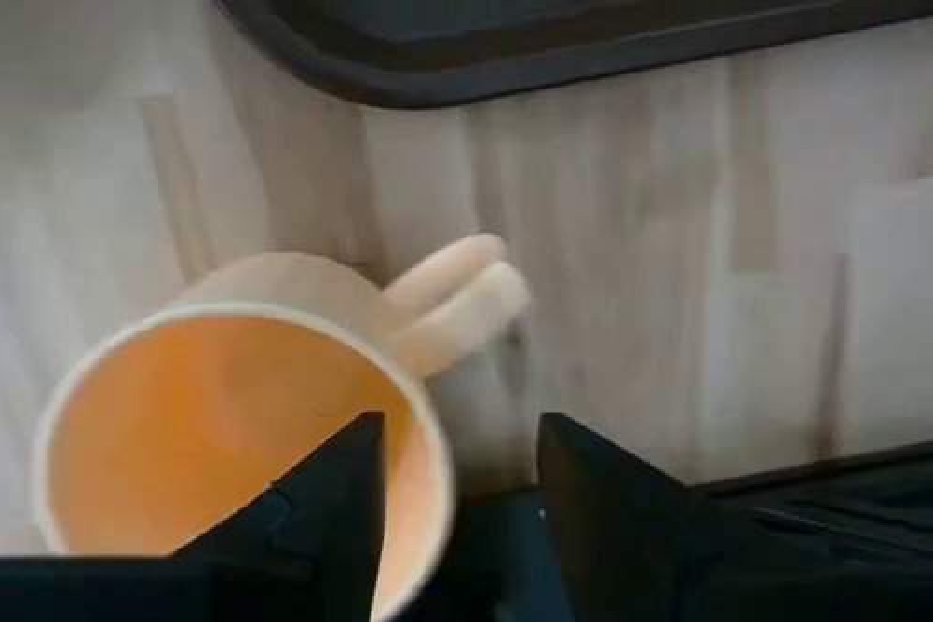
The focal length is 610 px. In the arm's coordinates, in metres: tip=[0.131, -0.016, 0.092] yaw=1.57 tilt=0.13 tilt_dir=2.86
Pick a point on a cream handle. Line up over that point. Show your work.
Cream handle: at (459, 297)
Spot straight below the gripper: (435, 329)
Error right in the image ≈ 0.000 m
Error up in the image ≈ 0.022 m
Image right, in the arm's axes = (cos(yaw), sin(yaw)) = (cos(1.57), sin(1.57)) = (0.001, 1.000)
Image up, in the arm's axes = (-sin(yaw), cos(yaw)) = (-1.000, 0.001)
Move = error right · image right + error up · image up = 0.000 · (0.001, 1.000) + 0.022 · (-1.000, 0.001) = (-0.022, 0.000) m
New position = tip + move = (0.131, -0.016) + (-0.022, 0.000) = (0.109, -0.016) m
Length of the move = √((-0.022)² + 0.000²) = 0.022 m
Already lined up (within 0.02 m)? 0.022 ≥ 0.02, so no
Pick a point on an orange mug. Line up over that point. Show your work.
Orange mug: at (211, 393)
Spot straight below the gripper: (435, 329)
Error right in the image ≈ -0.077 m
Error up in the image ≈ -0.021 m
Image right, in the arm's axes = (cos(yaw), sin(yaw)) = (cos(1.57), sin(1.57)) = (0.001, 1.000)
Image up, in the arm's axes = (-sin(yaw), cos(yaw)) = (-1.000, 0.001)
Move = error right · image right + error up · image up = -0.077 · (0.001, 1.000) + (-0.021) · (-1.000, 0.001) = (0.021, -0.077) m
New position = tip + move = (0.131, -0.016) + (0.021, -0.077) = (0.152, -0.093) m
Length of the move = √(0.021² + (-0.077)²) = 0.080 m
Already lined up (within 0.02 m)? 0.080 ≥ 0.02, so no
